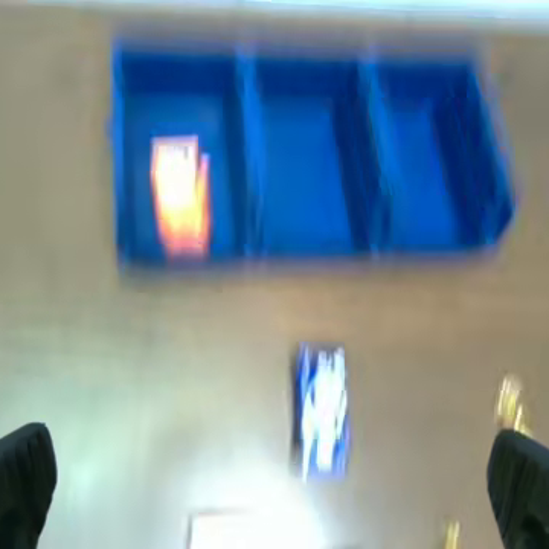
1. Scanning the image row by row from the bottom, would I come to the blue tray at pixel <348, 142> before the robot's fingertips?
No.
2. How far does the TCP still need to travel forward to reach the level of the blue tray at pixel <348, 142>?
Close to 36.1 cm.
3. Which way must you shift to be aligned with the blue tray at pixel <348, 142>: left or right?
Right, I think.
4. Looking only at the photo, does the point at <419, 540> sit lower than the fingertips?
Yes.
